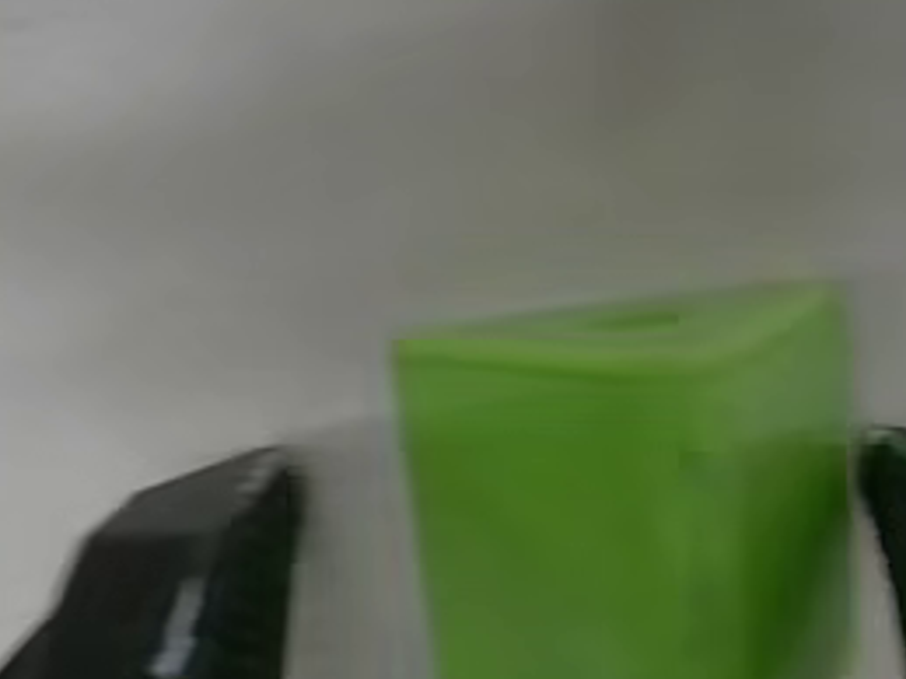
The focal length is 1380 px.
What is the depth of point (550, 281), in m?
0.094
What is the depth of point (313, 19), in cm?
9.3
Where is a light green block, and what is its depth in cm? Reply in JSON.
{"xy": [631, 474], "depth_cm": 8.7}
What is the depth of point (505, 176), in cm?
9.4
